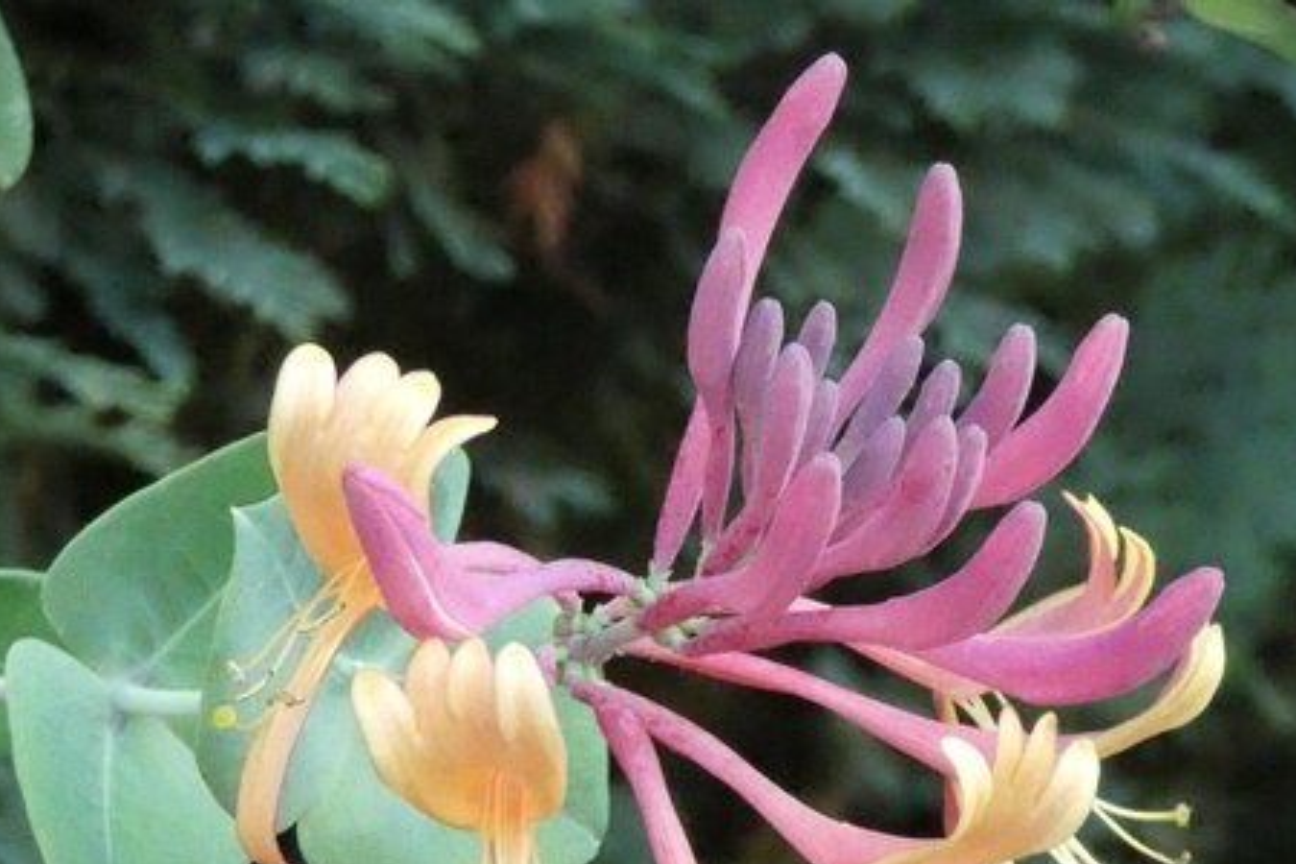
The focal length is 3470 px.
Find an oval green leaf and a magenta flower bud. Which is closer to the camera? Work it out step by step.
Oval green leaf: pixel (116, 822), depth ≈ 32.5 cm
Magenta flower bud: pixel (1090, 652), depth ≈ 28.8 cm
Comparison: 28.8 < 32.5
Closer: magenta flower bud
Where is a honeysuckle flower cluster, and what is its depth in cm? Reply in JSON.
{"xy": [724, 620], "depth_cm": 29.4}
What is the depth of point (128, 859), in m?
0.32
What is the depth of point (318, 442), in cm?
28.1
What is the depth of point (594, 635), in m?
0.30
